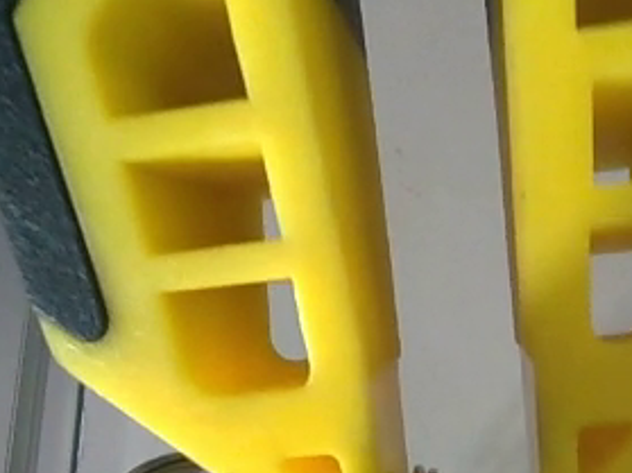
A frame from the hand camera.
how about the point at [417, 367], is it farther than 0.69 m from the camera
Return a boolean.
False
Is the point at [23, 299] nearer the camera than the point at [209, 188], or is it the reverse?
The point at [209, 188].
When you look at this picture and think about how far things are from the camera, which would you say is nearer, the point at [519, 419] or the point at [601, 80]?
The point at [601, 80].
please estimate depth for the point at [177, 44]
0.077 m.
